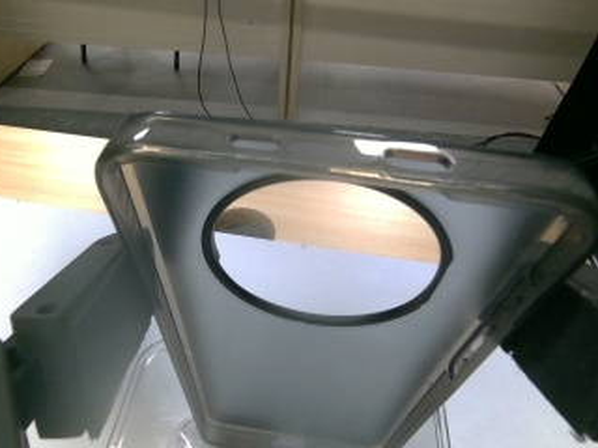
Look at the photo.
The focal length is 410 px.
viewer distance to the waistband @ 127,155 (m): Not in the image.
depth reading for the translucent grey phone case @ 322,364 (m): 0.108
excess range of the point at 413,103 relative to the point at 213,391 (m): 1.516
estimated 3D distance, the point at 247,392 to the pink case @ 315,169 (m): Not in this picture.
